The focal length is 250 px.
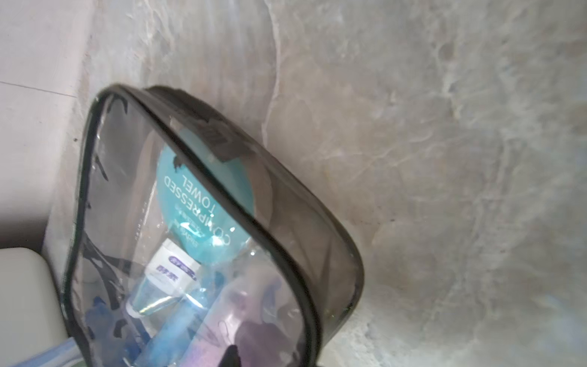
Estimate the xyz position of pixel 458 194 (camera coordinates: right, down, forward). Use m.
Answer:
(0.051, 0.004, 0.087)

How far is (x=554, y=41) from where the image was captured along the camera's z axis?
0.077m

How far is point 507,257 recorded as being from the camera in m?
0.082

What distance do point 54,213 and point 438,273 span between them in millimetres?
416

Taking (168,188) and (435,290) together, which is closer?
(435,290)

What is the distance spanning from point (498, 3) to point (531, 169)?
4.3 centimetres

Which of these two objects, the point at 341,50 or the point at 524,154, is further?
the point at 341,50

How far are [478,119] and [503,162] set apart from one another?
0.53 inches

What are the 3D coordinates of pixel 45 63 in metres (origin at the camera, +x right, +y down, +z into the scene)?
(-0.229, -0.104, 0.219)

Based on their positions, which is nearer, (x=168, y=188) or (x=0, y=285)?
(x=168, y=188)

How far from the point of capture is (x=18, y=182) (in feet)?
0.912

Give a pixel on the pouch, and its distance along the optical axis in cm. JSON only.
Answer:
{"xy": [212, 222], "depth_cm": 10.4}

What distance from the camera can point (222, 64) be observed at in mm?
132

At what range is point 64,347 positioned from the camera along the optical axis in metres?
0.182

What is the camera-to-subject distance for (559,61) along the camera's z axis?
77mm

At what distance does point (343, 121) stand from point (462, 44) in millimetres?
38

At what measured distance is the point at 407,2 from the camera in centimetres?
9.2

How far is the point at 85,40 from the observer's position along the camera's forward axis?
0.223 meters
